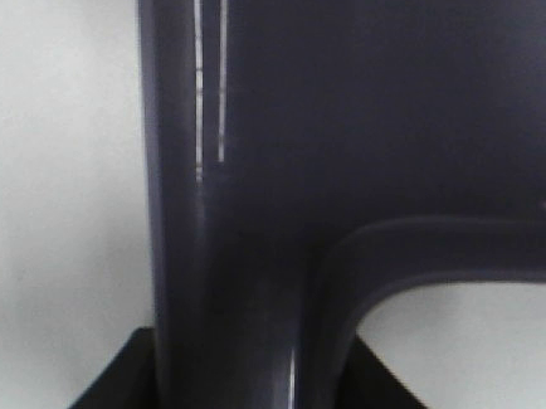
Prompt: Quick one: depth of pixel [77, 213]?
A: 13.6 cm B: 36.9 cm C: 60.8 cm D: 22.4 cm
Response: A

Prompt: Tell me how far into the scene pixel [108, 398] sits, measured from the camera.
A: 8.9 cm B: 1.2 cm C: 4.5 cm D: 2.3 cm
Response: A

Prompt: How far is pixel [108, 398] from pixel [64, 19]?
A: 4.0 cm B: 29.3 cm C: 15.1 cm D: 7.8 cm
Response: D

